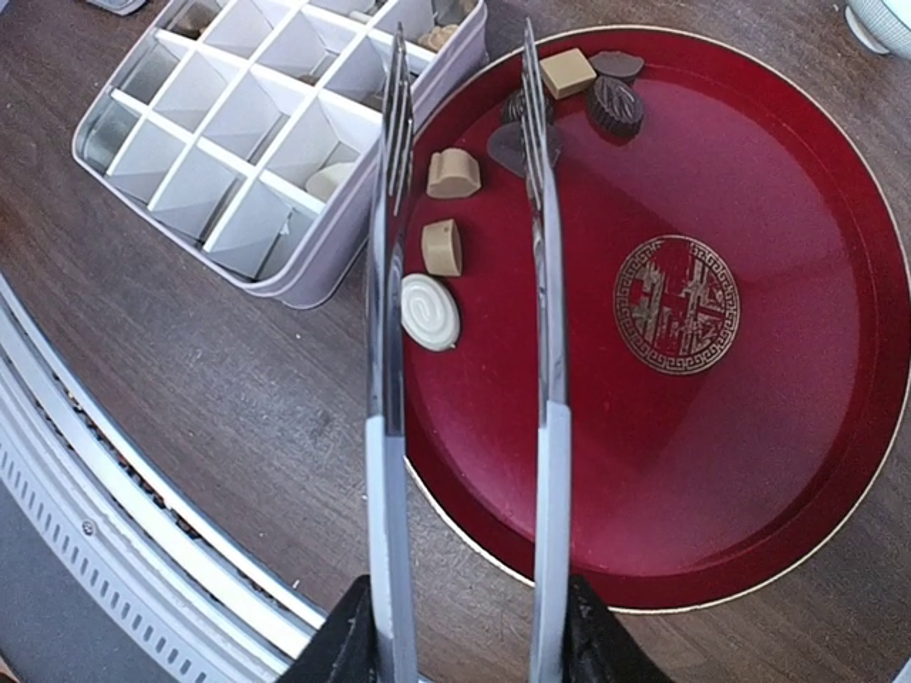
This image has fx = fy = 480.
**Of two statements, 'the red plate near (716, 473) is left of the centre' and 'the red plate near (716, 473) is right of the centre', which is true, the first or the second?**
the second

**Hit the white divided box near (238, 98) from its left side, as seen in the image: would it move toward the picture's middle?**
yes

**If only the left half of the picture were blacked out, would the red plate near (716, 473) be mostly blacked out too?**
no

